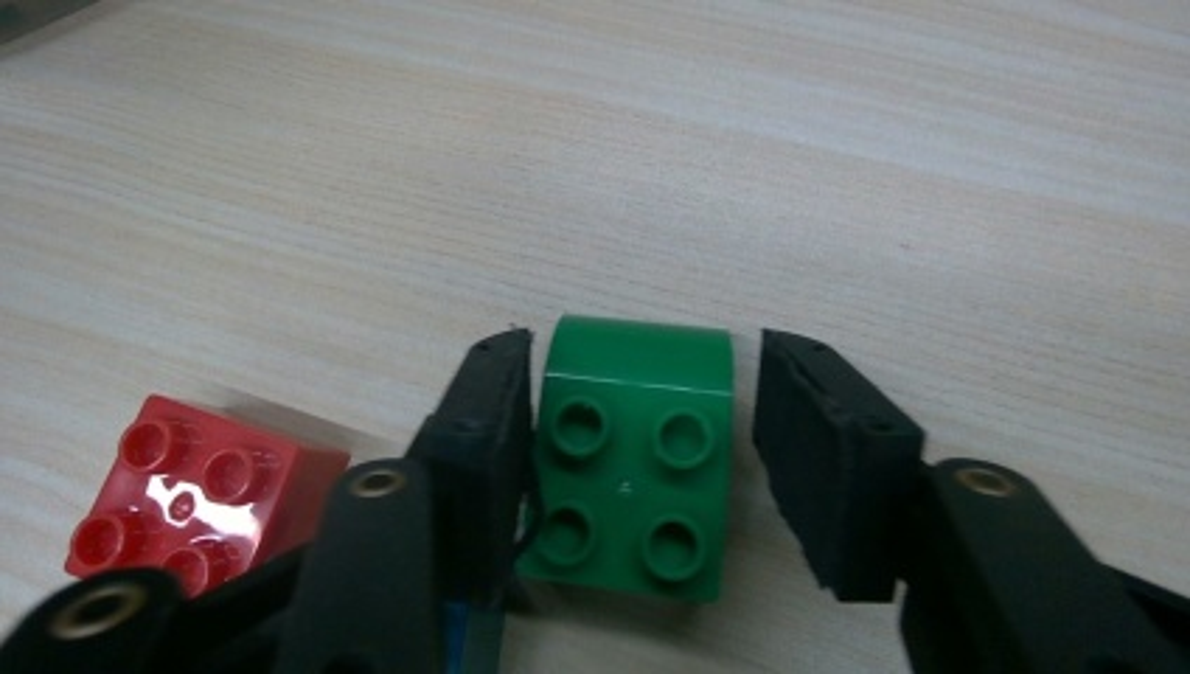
the green brick at (638, 456), width
Roughly is fine.
Answer: 28 mm
Let me know the depth of the red brick at (189, 492).
A) 221 mm B) 103 mm
Answer: B
Tell me the distance between the camera and the green brick at (638, 456).
A) 86 mm B) 48 mm
Answer: A
